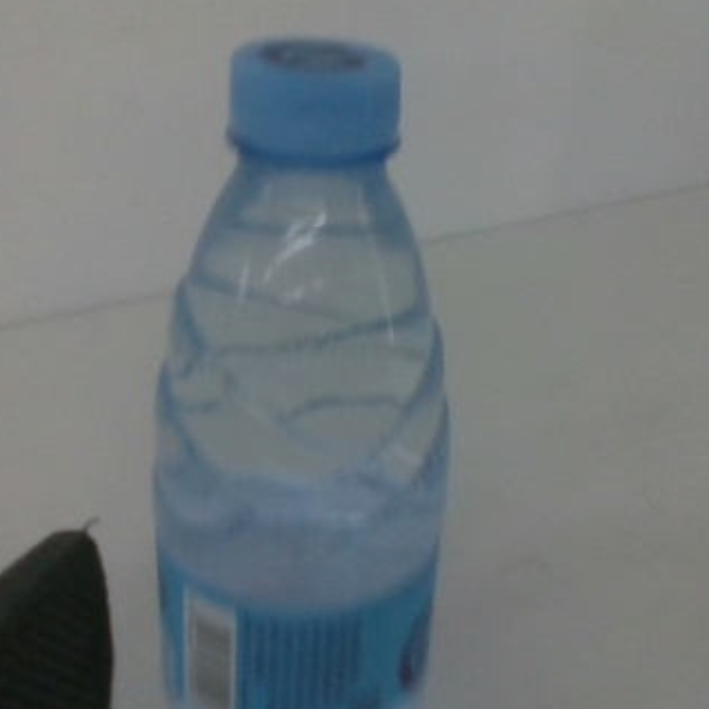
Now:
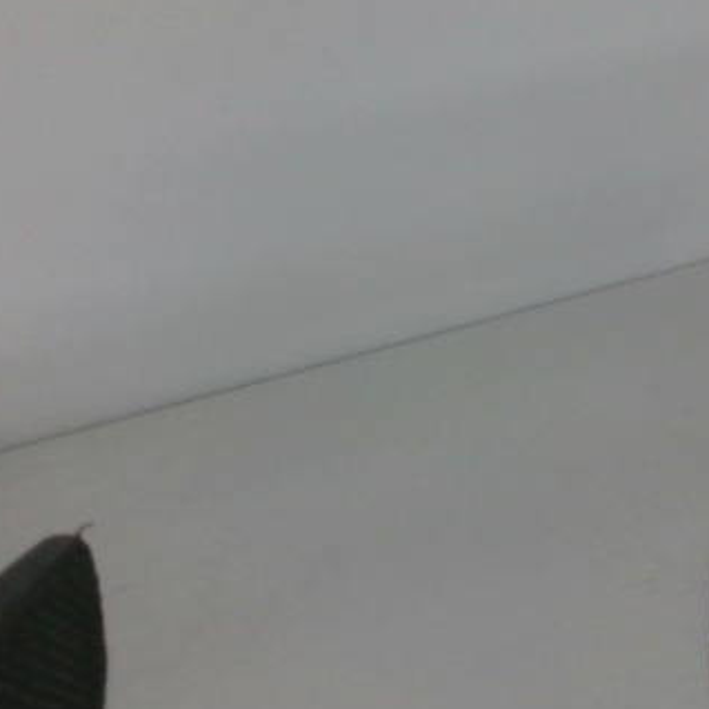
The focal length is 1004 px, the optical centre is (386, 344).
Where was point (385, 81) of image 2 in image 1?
out of view
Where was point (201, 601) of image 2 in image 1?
out of view
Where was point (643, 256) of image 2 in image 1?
[468, 191]
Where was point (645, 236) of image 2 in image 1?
[469, 158]
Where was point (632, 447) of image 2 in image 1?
[478, 392]
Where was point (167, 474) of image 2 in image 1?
out of view
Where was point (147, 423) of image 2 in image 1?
out of view
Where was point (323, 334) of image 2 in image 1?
out of view
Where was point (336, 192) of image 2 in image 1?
out of view
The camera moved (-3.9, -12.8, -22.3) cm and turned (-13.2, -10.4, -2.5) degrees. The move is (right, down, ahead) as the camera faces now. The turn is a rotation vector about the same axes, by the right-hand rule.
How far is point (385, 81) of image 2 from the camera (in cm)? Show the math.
In image 1: out of view, so can't triangulate
Depth by eye ≈ 51.8 cm
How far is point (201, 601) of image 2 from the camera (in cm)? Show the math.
In image 1: out of view, so can't triangulate
Depth by eye ≈ 52.5 cm
